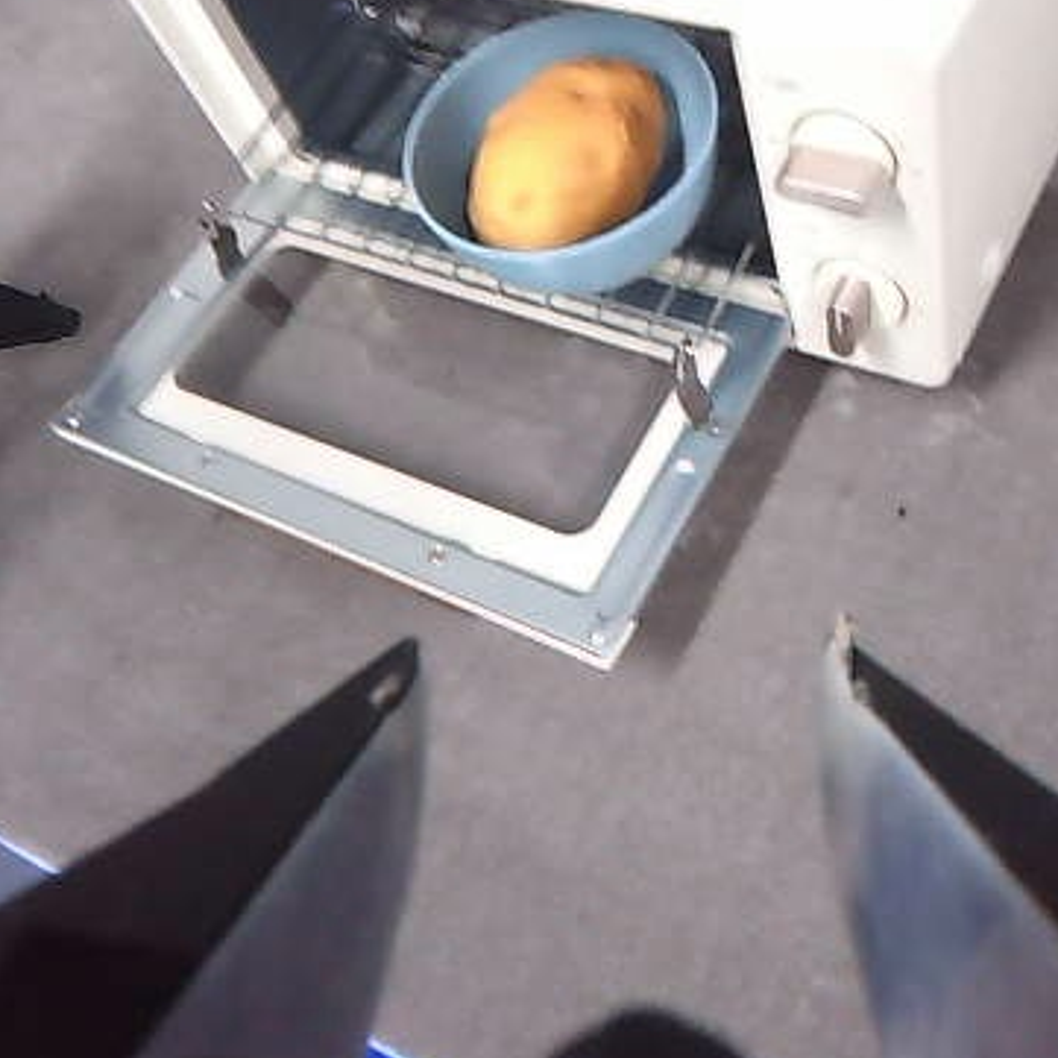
Does the potato near [572, 150] fit in 10 centimetres of space side to side? Write 1 for yes and 0 for no.
1
Checking: how far is the potato near [572, 150] from the blue bowl near [455, 112]?
The distance from the potato near [572, 150] to the blue bowl near [455, 112] is 6.5 centimetres.
How far is the potato near [572, 150] from where the picture was taken?
By my estimate, the potato near [572, 150] is 47.5 centimetres from the camera.
Compute the depth of the blue bowl near [455, 112] in camera coordinates.
The picture puts the blue bowl near [455, 112] at a depth of 51.4 centimetres.
